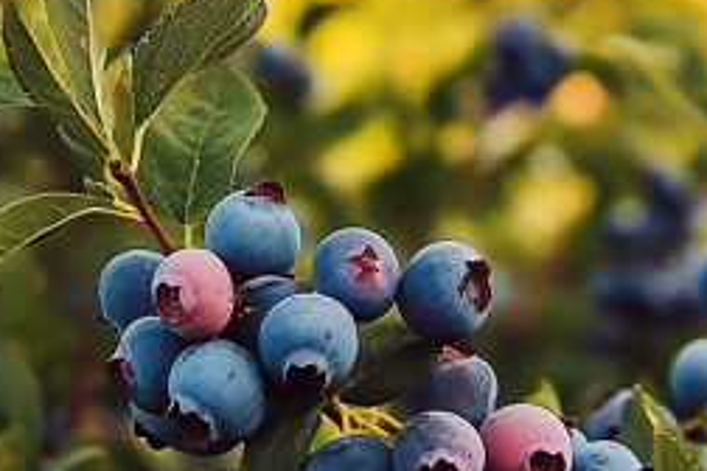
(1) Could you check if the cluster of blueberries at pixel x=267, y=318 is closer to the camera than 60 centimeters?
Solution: Yes.
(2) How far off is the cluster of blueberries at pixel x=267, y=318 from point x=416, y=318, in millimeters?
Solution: 20 millimeters.
